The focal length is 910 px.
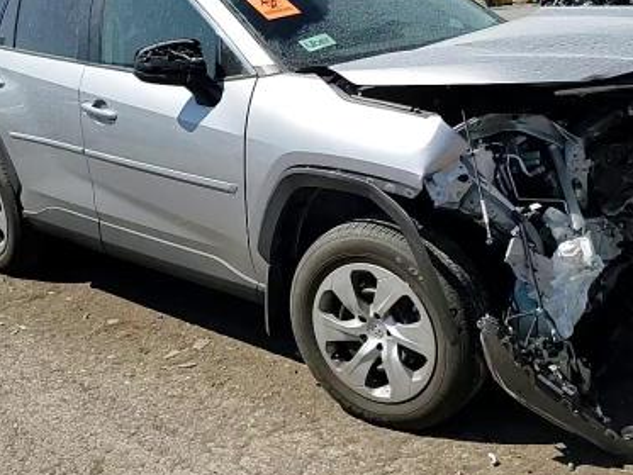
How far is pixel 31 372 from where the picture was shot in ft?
14.2

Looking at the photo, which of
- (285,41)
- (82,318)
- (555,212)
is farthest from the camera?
(82,318)

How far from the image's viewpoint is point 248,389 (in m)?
3.98

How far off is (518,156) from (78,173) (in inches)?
91.6

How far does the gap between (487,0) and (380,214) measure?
30707 mm

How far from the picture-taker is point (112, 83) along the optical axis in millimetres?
4281

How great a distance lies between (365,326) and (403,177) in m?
0.64

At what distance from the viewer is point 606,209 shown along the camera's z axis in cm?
343

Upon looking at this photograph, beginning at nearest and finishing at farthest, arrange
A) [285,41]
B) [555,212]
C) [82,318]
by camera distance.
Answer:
[555,212] < [285,41] < [82,318]

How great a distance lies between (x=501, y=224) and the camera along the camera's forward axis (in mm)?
3137

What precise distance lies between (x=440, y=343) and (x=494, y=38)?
149cm

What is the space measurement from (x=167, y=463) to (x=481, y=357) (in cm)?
122

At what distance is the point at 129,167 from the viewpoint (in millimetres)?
4227

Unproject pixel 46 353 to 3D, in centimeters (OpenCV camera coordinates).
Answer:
(-129, 55, 453)

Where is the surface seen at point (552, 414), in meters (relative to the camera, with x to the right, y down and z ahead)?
(0.78, 0.59, 3.02)

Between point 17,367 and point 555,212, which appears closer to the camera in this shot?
point 555,212

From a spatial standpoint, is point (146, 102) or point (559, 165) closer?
point (559, 165)

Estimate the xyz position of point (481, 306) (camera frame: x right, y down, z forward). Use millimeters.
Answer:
(571, 238, 3141)

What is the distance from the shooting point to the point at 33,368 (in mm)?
4373

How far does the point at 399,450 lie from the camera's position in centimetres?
339

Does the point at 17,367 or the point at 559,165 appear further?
the point at 17,367

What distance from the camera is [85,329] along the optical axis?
189 inches

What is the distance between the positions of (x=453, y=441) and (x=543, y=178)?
103 cm
